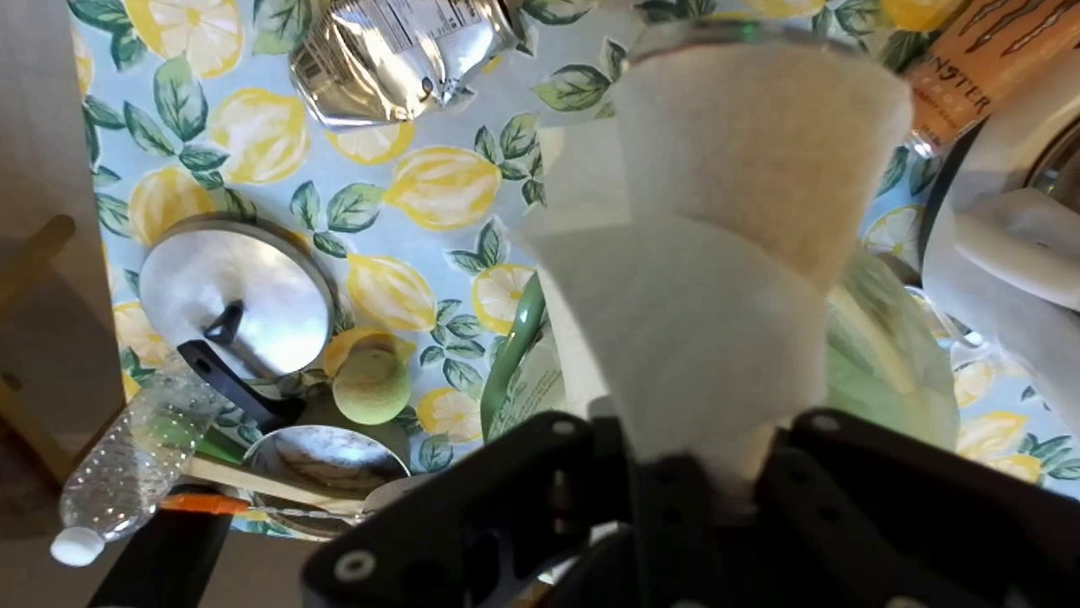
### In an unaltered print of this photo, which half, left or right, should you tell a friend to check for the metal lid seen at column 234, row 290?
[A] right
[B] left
[B] left

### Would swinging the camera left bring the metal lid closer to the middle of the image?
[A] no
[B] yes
[B] yes

